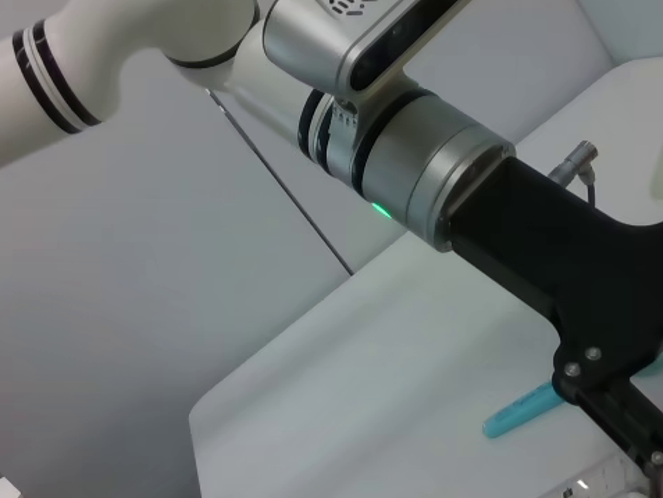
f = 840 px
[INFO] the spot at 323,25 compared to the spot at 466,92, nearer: spot at 323,25
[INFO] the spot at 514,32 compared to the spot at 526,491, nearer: spot at 526,491
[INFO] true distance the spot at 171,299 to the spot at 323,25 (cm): 60
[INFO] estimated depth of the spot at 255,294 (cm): 88
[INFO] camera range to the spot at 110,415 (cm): 86
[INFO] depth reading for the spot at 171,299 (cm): 86
